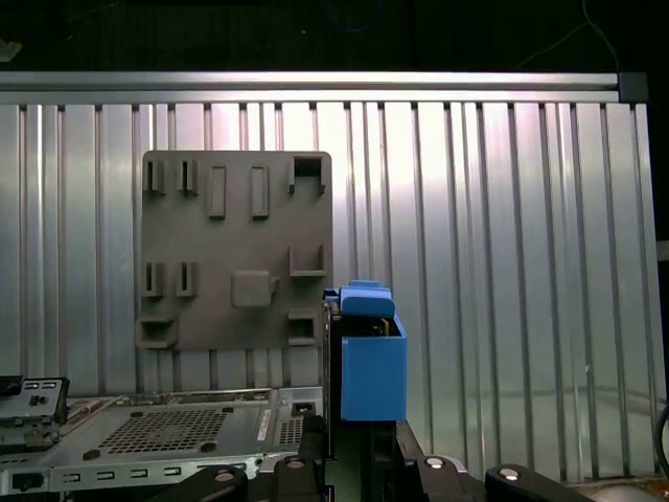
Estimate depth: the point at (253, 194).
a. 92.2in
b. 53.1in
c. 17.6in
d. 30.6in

c

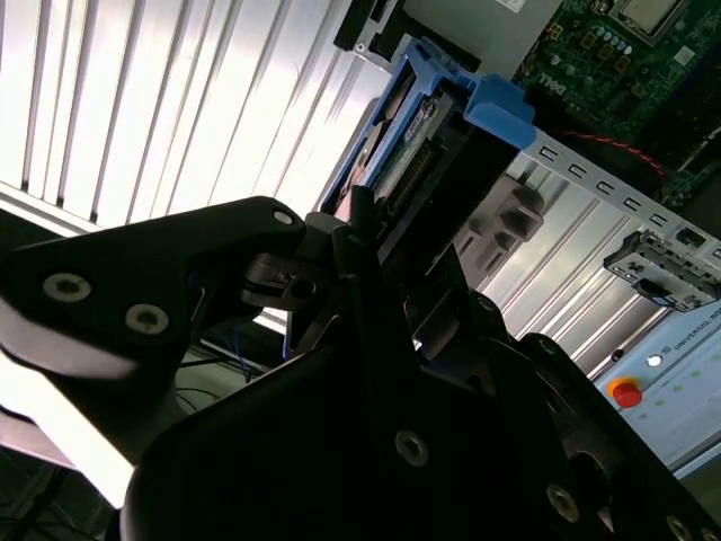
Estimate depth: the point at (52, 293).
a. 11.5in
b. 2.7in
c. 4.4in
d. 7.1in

b

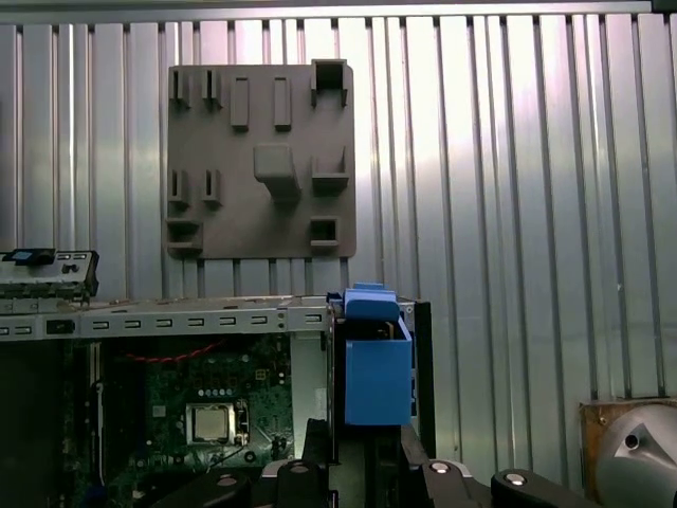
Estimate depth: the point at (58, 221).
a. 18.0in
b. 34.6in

a

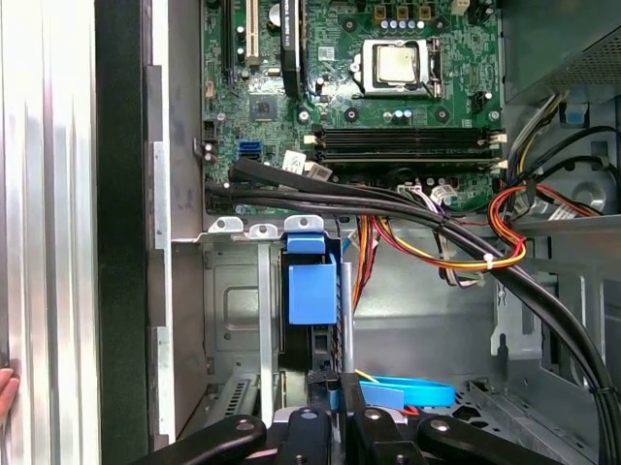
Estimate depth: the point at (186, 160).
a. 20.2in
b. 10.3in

b

